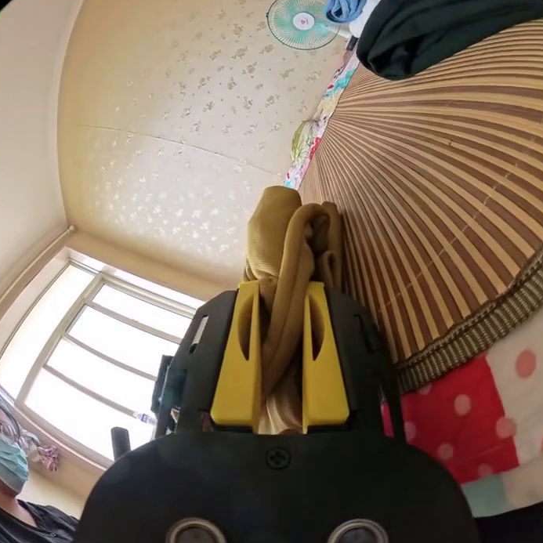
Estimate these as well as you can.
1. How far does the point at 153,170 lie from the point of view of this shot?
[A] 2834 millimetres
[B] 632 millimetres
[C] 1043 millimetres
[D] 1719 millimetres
D
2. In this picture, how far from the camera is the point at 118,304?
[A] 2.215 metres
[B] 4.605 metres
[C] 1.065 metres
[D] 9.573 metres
A
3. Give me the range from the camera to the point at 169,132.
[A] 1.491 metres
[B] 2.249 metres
A
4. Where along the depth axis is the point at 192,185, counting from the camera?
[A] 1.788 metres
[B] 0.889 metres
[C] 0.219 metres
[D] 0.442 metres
A
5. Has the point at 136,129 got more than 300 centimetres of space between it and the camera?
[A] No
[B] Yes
A
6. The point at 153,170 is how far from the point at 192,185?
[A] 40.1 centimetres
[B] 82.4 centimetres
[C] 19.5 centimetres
A
